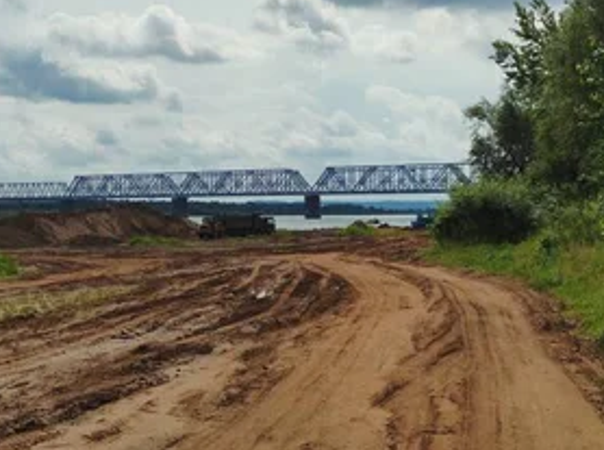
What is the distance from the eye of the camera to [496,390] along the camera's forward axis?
12.3 m

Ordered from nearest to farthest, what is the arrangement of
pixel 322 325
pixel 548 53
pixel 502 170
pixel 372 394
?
pixel 372 394
pixel 322 325
pixel 548 53
pixel 502 170

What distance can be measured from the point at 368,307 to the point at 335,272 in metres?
8.61

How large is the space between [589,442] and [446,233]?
3138 cm

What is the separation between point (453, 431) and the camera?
10123 mm

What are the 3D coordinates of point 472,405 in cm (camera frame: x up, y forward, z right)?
(-185, 1138, 174)

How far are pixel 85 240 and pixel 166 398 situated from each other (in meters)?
62.9

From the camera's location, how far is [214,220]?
7451cm

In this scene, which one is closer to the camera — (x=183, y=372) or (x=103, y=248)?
(x=183, y=372)

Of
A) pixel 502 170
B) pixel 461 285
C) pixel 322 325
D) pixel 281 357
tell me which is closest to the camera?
pixel 281 357

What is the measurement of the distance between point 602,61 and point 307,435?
89.6 feet

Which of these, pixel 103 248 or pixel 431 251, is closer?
pixel 431 251

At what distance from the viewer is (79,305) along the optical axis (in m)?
21.7

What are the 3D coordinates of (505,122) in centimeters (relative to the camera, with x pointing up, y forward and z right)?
(567, 5865, 1104)

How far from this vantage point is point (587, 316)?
18954 mm

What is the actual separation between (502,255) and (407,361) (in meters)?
19.7

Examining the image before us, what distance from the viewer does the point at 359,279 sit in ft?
91.1

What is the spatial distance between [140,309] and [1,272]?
1608 cm

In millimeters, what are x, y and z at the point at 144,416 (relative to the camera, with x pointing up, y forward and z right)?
(-1874, 10360, -1558)

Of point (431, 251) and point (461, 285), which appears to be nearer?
point (461, 285)

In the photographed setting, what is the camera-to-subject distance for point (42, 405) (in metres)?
10.7

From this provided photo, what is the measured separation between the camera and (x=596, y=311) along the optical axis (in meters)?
19.0

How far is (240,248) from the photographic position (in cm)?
5378
